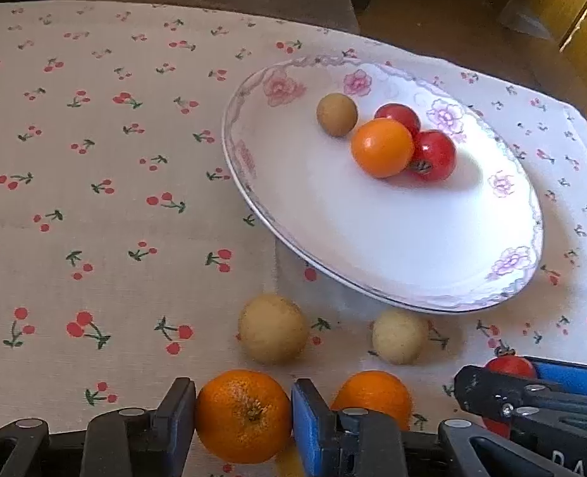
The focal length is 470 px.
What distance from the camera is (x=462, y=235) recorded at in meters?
0.262

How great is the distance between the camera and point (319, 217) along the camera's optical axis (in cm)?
24.4

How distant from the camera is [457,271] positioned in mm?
243

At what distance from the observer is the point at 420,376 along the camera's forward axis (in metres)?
0.212

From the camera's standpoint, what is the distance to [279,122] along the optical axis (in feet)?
0.884

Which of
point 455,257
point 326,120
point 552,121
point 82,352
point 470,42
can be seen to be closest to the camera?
point 82,352

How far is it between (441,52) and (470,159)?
777 millimetres

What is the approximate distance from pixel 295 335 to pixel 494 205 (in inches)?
6.39

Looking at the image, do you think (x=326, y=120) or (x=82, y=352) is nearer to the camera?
(x=82, y=352)

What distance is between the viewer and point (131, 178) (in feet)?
0.767

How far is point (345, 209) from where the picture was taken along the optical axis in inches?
9.95

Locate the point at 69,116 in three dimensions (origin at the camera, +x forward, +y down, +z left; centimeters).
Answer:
(25.0, -7.5, 12.9)

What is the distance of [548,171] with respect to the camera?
0.344 metres

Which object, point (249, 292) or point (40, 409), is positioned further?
point (249, 292)

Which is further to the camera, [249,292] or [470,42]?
[470,42]

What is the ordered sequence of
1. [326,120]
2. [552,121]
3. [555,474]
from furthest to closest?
[552,121] > [326,120] > [555,474]

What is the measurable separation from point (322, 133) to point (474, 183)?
0.331 ft

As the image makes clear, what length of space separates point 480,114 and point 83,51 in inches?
12.23

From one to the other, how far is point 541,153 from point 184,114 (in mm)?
285

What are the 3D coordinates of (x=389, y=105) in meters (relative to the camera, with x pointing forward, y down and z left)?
(0.283, -0.083, -0.060)

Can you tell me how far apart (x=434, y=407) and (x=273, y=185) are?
13.5 cm

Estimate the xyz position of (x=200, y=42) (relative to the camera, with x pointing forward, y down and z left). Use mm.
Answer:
(328, -148, 66)

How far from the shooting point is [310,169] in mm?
263
